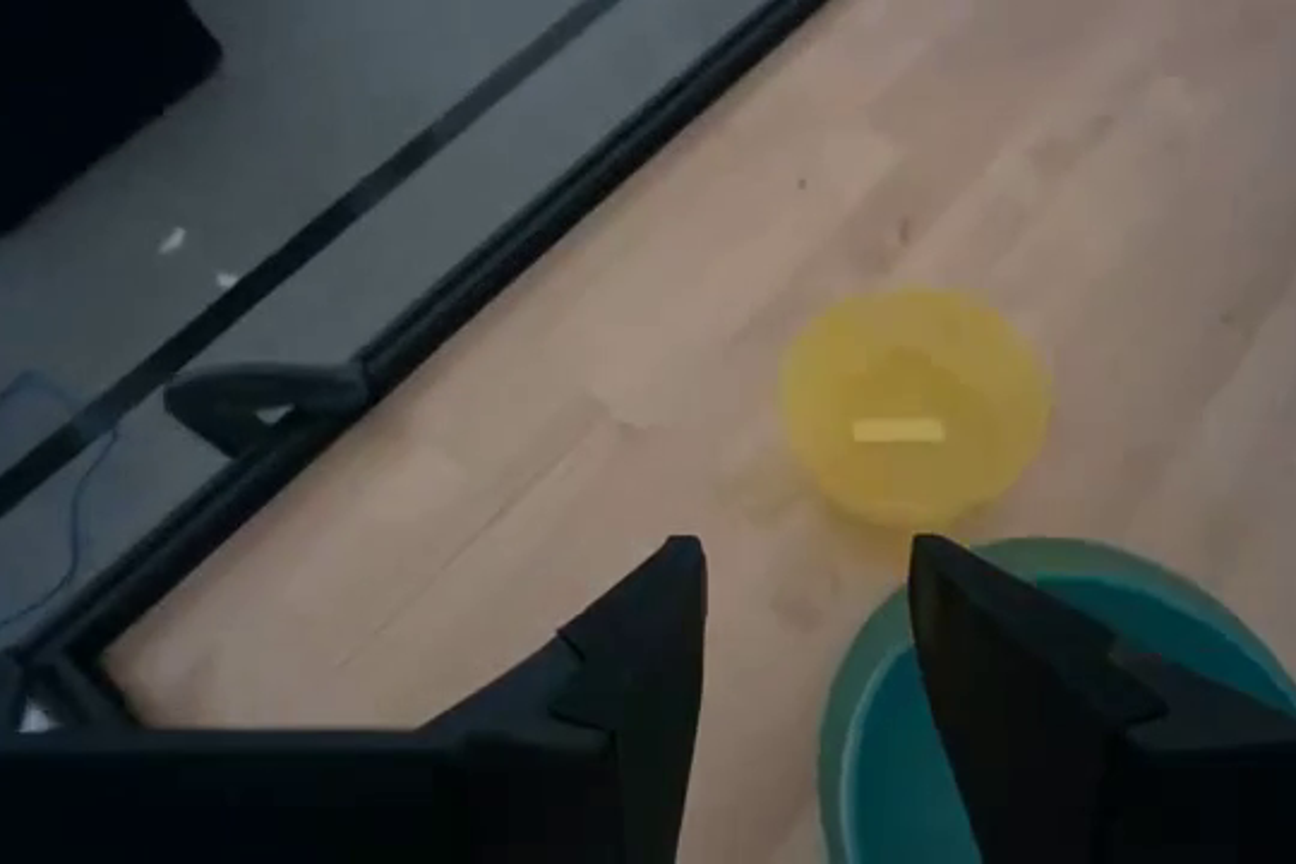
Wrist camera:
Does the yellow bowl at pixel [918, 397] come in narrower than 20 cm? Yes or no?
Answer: Yes
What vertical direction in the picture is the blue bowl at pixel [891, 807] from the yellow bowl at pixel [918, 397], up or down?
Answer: Down
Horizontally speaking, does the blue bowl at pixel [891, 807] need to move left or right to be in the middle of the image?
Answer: Left
